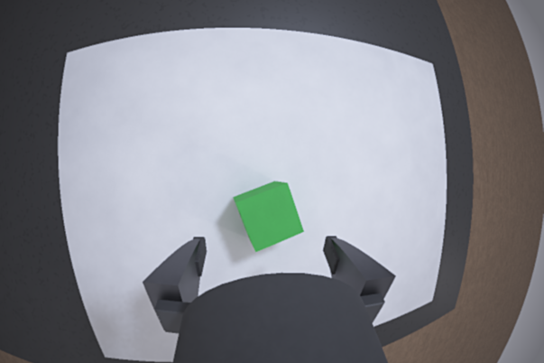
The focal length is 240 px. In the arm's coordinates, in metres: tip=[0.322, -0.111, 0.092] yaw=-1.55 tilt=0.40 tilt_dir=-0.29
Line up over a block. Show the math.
Block: at (269, 214)
Going straight down, the gripper lands at: (255, 229)
Error right in the image ≈ 0.010 m
Error up in the image ≈ 0.012 m
Image right, in the arm's axes = (cos(yaw), sin(yaw)) = (cos(-1.55), sin(-1.55)) = (0.021, -1.000)
Image up, in the arm's axes = (-sin(yaw), cos(yaw)) = (1.000, 0.021)
Move = error right * image right + error up * image up = 0.010 * (0.021, -1.000) + 0.012 * (1.000, 0.021) = (0.012, -0.010) m
New position = tip + move = (0.322, -0.111) + (0.012, -0.010) = (0.334, -0.121) m
Distance to move = sqrt(0.012^2 + (-0.010)^2) = 0.016 m
Lined up already (within 0.02 m)? 0.016 < 0.02, so yes
